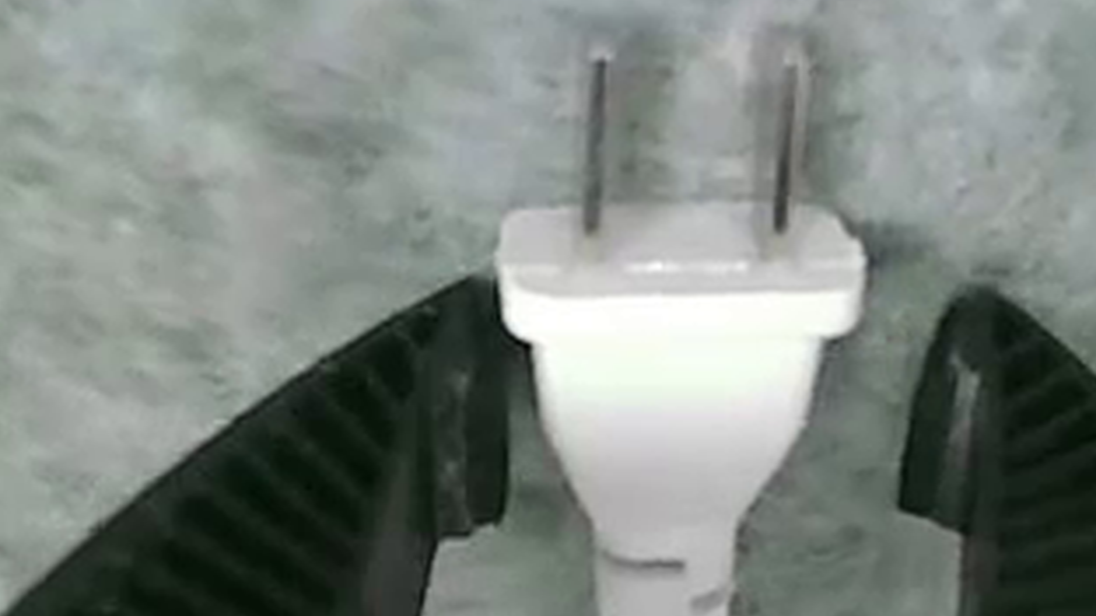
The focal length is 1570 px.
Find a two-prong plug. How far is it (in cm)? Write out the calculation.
Position in the image: (674, 383)
Edges: (541, 409), (855, 323)
Span in the image = √((855 - 541)² + (409 - 323)²) = 326 px
Physical span ≈ 2.3 cm
Depth = focal length · physical span / span in the image = 1570 · 2.3 / 326 = 11.1 cm
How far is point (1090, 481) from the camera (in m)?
0.104
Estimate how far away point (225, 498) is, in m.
0.100
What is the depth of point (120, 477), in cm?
13.0
